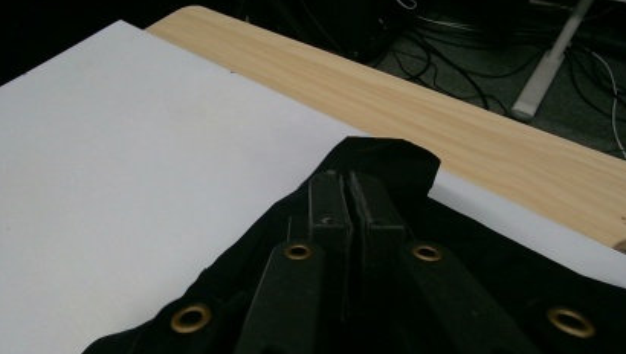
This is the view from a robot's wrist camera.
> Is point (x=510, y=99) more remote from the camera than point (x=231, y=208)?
yes
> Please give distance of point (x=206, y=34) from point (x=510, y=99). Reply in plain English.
Straight line: 115.9 cm.
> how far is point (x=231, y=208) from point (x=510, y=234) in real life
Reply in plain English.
roughly 17.9 cm
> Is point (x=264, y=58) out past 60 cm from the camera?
no
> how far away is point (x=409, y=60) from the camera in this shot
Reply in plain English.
About 138.5 cm from the camera.
